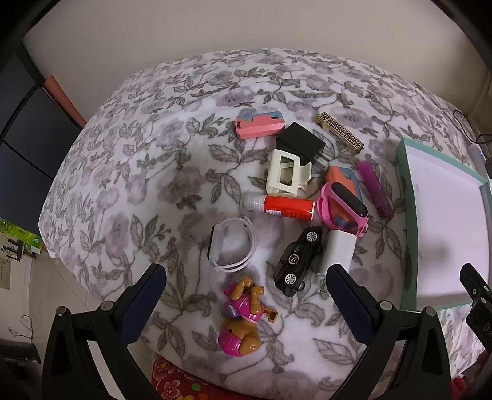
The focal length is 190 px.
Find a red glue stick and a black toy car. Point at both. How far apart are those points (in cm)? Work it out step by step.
Red glue stick: at (280, 206), depth ≈ 19.6 cm
Black toy car: at (296, 260), depth ≈ 16.5 cm
Difference in the image plane ≈ 5.1 cm
Depth difference = 19.6 − 16.5 = 3.1 cm
Total distance = √(difference in the image plane² + depth difference²) = √(5.1² + 3.1²) = 6.0 cm
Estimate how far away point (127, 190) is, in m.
0.272
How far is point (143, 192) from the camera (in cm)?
26.2
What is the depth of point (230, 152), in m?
0.260
